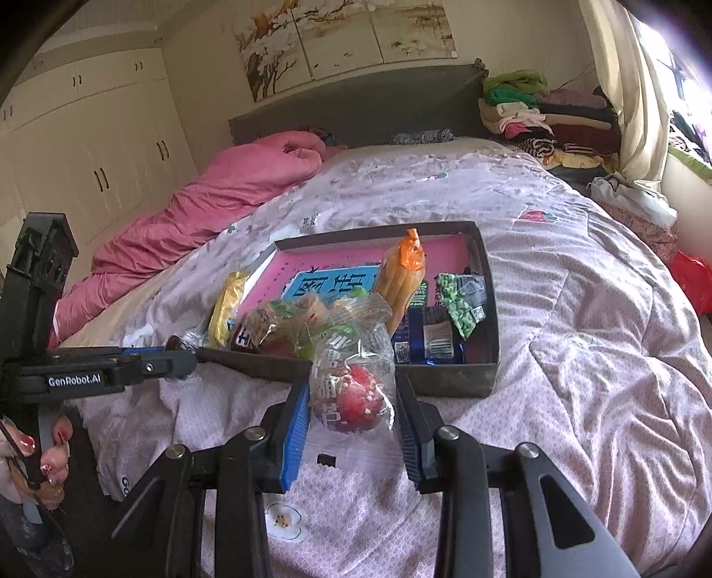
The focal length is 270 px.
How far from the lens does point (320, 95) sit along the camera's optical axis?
5.359ft

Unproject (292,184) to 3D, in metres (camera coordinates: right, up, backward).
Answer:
(-0.220, 0.463, -0.906)

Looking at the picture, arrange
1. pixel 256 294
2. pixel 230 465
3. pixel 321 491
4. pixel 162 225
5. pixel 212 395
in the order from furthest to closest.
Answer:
1. pixel 162 225
2. pixel 256 294
3. pixel 212 395
4. pixel 321 491
5. pixel 230 465

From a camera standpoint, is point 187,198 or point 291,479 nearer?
point 291,479

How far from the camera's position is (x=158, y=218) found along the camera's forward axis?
25.93 inches

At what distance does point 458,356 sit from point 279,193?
895 millimetres

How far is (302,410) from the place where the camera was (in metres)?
0.098

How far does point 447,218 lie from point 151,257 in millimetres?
768

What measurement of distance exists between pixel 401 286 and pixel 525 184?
0.593 meters

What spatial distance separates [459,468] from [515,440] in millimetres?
115

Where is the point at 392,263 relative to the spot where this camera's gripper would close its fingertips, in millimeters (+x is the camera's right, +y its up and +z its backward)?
(22, 64, -30)

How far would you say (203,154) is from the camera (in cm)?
220.6

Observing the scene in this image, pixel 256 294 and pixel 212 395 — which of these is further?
pixel 256 294

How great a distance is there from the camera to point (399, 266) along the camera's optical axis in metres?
0.154

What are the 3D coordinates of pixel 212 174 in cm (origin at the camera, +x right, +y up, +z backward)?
(-43.7, 42.5, -68.9)

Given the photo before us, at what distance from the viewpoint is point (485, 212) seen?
40.6 centimetres

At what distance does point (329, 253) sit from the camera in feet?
1.271

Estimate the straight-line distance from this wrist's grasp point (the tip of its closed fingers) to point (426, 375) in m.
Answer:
0.065

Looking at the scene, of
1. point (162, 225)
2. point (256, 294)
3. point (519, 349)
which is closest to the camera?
point (519, 349)

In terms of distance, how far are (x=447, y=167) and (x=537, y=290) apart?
628 millimetres

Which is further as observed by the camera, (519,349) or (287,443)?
(519,349)

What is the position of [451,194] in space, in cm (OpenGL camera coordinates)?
(21.1, 25.0, -52.2)

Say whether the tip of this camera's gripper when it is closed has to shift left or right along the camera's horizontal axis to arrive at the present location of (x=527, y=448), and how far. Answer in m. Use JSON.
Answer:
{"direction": "right", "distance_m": 0.053}

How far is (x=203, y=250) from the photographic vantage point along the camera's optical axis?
0.580 metres

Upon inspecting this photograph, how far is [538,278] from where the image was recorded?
0.243 metres

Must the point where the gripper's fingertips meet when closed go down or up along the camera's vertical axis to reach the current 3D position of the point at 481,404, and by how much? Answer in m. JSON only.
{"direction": "down", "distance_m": 0.026}

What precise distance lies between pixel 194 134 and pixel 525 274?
3.166 metres
